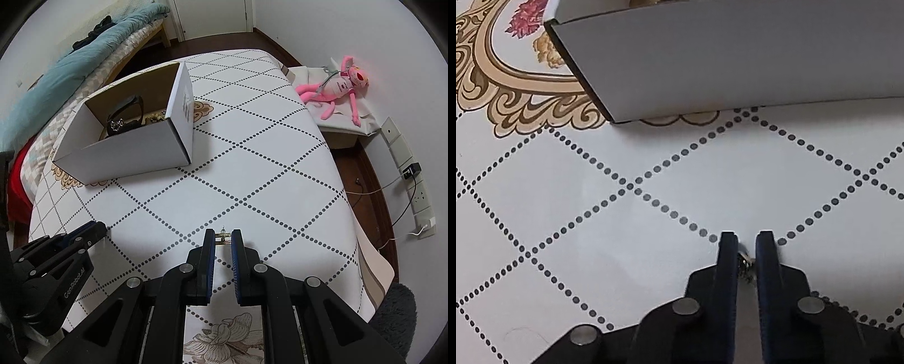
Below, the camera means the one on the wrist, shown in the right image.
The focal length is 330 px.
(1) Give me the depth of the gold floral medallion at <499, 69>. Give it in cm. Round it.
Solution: The distance between the lens and the gold floral medallion at <499, 69> is 20 centimeters.
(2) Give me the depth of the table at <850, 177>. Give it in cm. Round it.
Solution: The distance between the lens and the table at <850, 177> is 13 centimeters.
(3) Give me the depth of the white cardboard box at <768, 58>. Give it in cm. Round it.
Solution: The distance between the lens and the white cardboard box at <768, 58> is 12 centimeters.
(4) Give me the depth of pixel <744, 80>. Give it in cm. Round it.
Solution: The distance between the lens and pixel <744, 80> is 13 centimeters.
